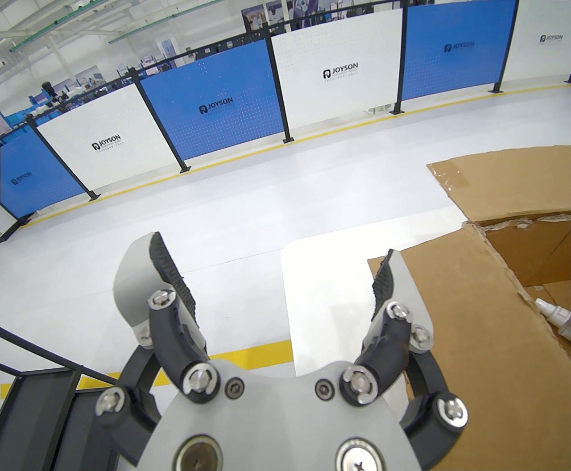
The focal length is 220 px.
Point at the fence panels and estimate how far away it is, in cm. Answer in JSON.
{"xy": [209, 112], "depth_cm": 245.6}
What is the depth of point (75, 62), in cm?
383.9
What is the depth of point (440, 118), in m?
2.39
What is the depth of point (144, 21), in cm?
368.3
